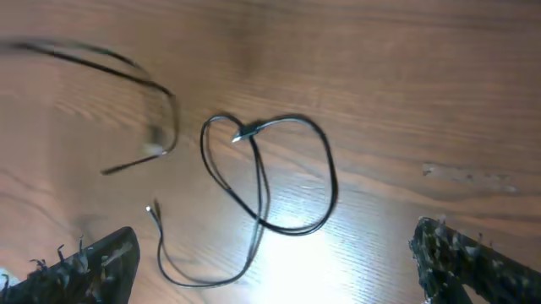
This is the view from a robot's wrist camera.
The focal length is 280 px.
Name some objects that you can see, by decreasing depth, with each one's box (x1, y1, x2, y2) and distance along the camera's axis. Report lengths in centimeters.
1. black cable: [0, 38, 179, 175]; 57.1 cm
2. black cable: [147, 114, 338, 288]; 38.3 cm

